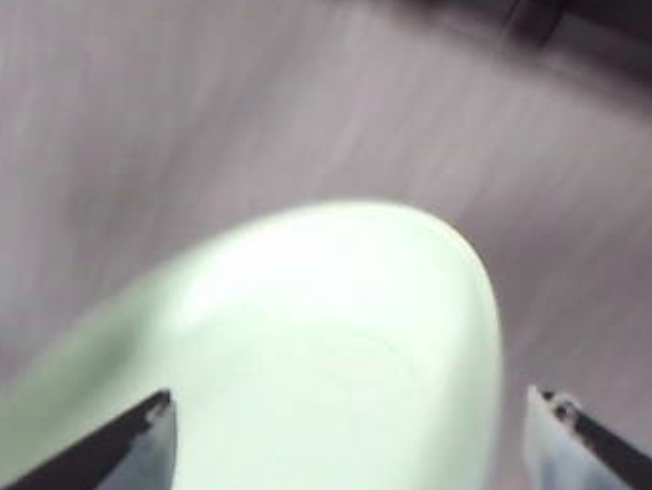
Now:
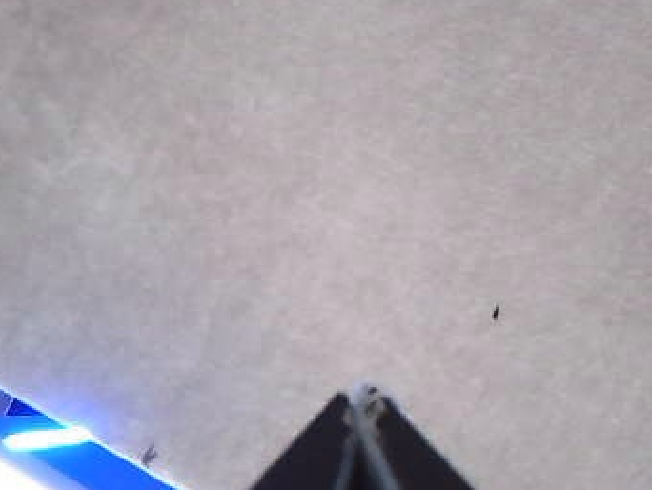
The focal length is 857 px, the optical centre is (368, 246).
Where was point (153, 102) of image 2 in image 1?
hidden
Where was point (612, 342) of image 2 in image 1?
out of view
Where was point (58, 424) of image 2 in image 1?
out of view
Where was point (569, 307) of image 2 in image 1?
out of view
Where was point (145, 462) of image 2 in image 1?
out of view
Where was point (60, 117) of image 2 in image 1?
hidden
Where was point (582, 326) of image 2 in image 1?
out of view
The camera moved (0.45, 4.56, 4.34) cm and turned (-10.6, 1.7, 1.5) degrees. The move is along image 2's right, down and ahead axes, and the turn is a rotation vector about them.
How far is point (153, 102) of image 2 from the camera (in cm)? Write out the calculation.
In image 1: hidden, so can't triangulate
Depth ≈ 38.5 cm
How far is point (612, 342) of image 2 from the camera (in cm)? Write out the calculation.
In image 1: out of view, so can't triangulate
Depth ≈ 35.4 cm
